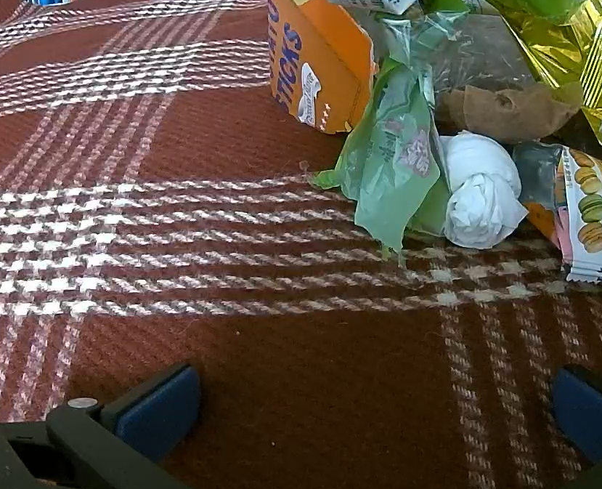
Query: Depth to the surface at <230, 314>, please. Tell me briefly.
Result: From the lens, the surface at <230, 314> is about 177 millimeters away.
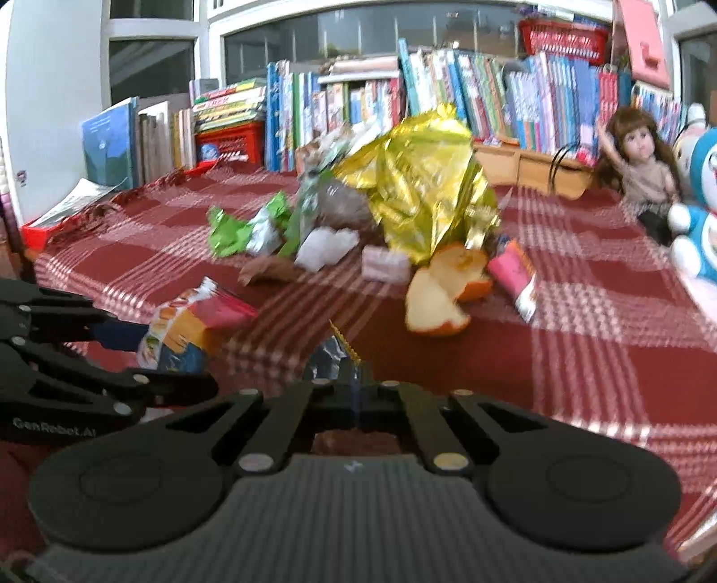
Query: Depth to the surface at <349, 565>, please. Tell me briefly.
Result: From the lens, the surface at <349, 565> is about 33 millimeters away.
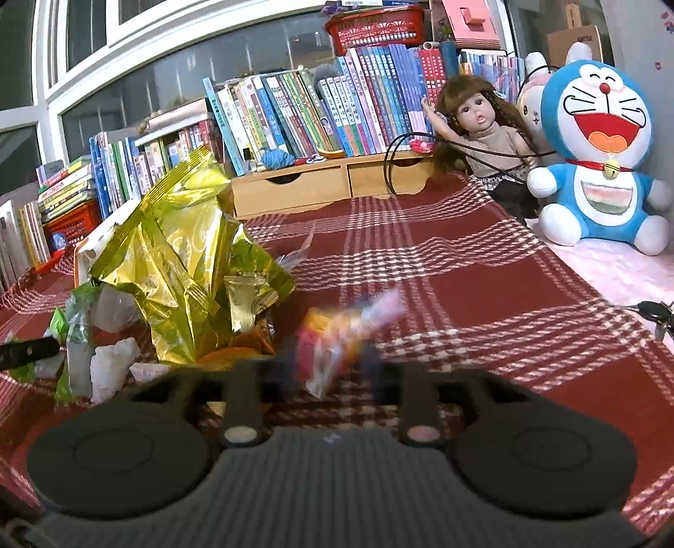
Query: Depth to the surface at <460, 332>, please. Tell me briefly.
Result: From the lens, the surface at <460, 332> is about 209 millimeters away.
